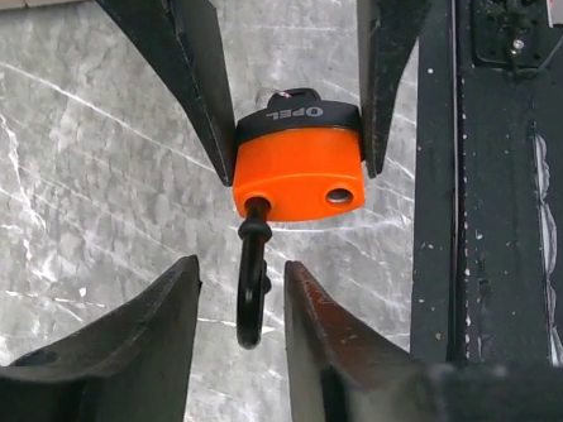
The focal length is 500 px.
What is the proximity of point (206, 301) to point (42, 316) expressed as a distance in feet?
0.42

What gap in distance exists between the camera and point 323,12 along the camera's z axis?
485 mm

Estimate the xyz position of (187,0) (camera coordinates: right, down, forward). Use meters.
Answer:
(-0.025, -0.057, 0.133)

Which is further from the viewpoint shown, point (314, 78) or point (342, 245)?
point (314, 78)

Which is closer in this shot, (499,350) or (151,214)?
(499,350)

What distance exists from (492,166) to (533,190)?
0.04 m

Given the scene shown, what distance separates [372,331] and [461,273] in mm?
327

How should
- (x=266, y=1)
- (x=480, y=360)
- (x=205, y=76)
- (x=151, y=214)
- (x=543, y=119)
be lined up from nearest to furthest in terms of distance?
(x=205, y=76)
(x=480, y=360)
(x=151, y=214)
(x=543, y=119)
(x=266, y=1)

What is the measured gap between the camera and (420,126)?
1.453 feet

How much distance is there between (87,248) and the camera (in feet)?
1.29

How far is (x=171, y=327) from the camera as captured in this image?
4.23 inches

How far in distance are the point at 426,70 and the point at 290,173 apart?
359 millimetres

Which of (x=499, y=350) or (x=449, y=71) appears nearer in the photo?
(x=499, y=350)

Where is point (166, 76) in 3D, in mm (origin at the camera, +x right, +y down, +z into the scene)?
(-32, -38, 138)

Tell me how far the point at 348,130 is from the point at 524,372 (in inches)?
5.46

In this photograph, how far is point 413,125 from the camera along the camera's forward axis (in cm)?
44.0

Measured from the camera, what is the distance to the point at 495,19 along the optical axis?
472 mm

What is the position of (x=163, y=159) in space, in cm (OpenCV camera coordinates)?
(-10.2, -4.4, 42.4)

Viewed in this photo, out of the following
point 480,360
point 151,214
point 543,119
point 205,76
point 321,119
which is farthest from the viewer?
point 543,119

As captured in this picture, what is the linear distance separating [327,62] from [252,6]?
0.10 metres

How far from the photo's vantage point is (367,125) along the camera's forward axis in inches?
6.24

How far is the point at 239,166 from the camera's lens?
167 millimetres

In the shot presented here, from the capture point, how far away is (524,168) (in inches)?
16.65
